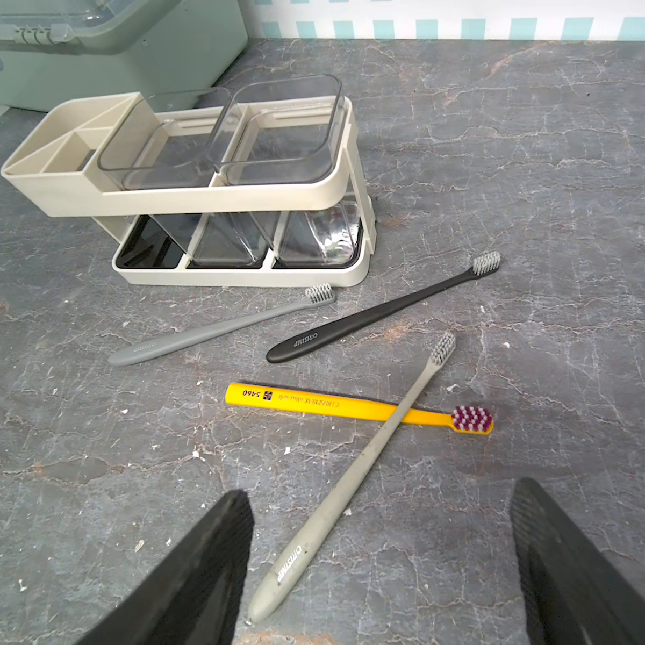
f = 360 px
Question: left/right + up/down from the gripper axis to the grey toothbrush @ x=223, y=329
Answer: The sideways and vertical offset from the gripper's axis to the grey toothbrush @ x=223, y=329 is 12.1cm to the left and 5.1cm down.

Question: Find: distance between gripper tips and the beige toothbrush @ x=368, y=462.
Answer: 12.5cm in a straight line.

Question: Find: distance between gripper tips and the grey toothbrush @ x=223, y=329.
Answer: 22.8cm in a straight line.

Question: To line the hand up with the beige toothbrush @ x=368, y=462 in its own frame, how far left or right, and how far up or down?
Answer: The gripper should go 0.5cm to the left and 8.3cm down.

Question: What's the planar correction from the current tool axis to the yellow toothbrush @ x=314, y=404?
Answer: It's 4.1cm to the left and 7.0cm down.

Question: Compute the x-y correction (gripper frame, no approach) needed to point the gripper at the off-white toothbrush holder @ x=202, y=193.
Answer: Shift 10.8cm to the left and 4.9cm up.

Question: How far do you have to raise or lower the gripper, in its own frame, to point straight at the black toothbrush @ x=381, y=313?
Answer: In the gripper's frame, the vertical correction needed to align with the black toothbrush @ x=381, y=313 is 3.4cm down.

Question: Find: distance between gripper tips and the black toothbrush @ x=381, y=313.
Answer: 18.3cm in a straight line.

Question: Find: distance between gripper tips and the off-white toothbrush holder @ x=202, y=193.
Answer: 20.6cm in a straight line.

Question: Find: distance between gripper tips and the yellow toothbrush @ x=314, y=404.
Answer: 15.0cm in a straight line.

